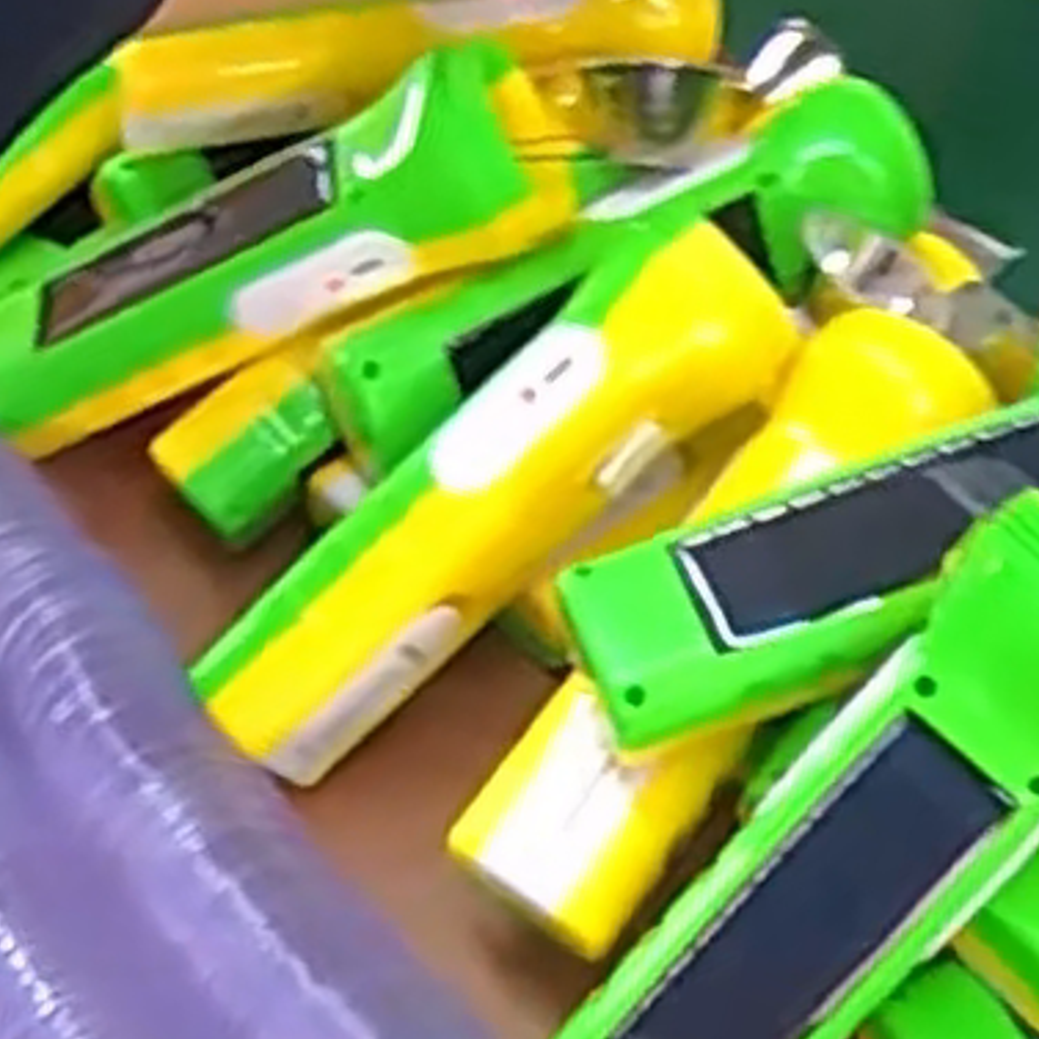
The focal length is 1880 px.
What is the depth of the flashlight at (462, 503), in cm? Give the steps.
Edge pixels: (220, 729), (758, 269)
Real size ≈ 16.7 cm
Apparent size = √((758 − 220)² + (729 − 269)²) = 708 px
Depth = focal length × real size ÷ apparent size = 1880 × 16.7 ÷ 708 = 44.3 cm
